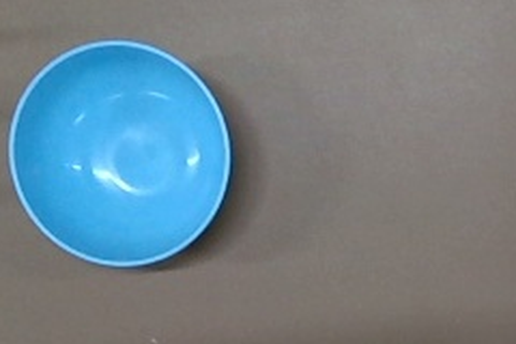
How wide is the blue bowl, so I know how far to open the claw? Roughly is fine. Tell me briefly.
Around 0.13 m across.
